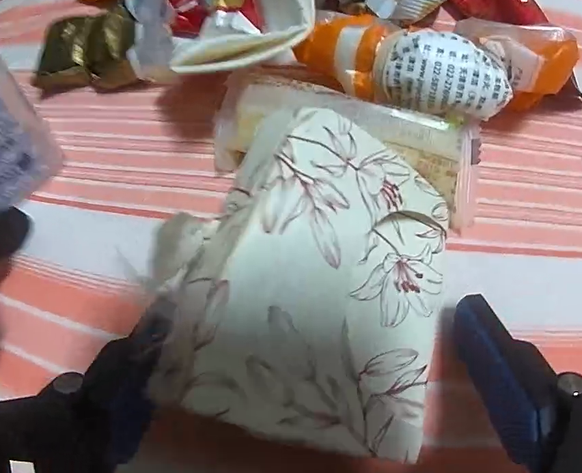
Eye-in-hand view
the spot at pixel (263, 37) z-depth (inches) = 5
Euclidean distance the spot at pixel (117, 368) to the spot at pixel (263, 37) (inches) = 4
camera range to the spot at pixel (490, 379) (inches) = 4
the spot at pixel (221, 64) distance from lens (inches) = 5
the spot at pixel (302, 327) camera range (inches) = 4
